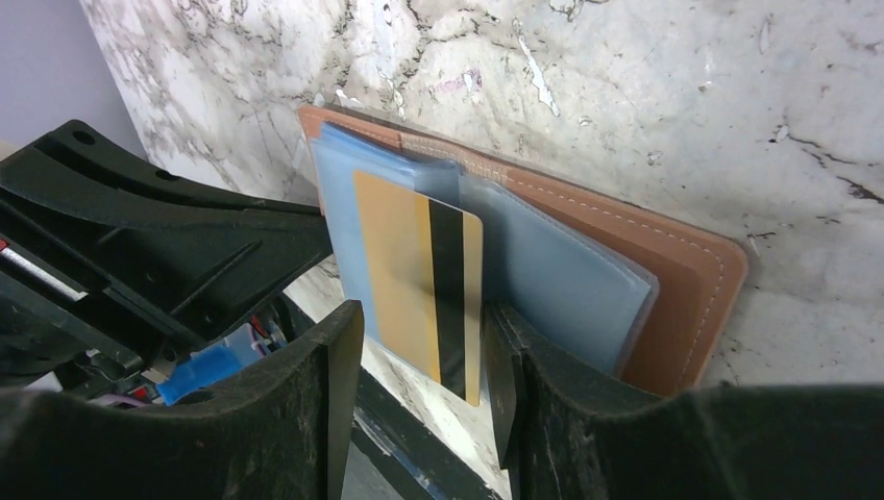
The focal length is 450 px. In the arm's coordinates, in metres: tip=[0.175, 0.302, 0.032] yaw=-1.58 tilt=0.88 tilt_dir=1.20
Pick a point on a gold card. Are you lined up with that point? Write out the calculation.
Gold card: pixel (421, 234)
Going straight down, the gripper lands at: (440, 299)
Offset right in the image ≈ -0.007 m
Offset up in the image ≈ 0.023 m
Image right, in the arm's axes = (cos(yaw), sin(yaw)) = (cos(-1.58), sin(-1.58)) = (-0.009, -1.000)
Image up, in the arm's axes = (-sin(yaw), cos(yaw)) = (1.000, -0.009)
Move = offset right × image right + offset up × image up = -0.007 × (-0.009, -1.000) + 0.023 × (1.000, -0.009) = (0.023, 0.007) m
Target = tip + move = (0.175, 0.302) + (0.023, 0.007) = (0.198, 0.309) m
Length of the move = √(0.023² + 0.007²) = 0.024 m
Lined up (within 0.02 m)? 0.024 ≥ 0.02, so no
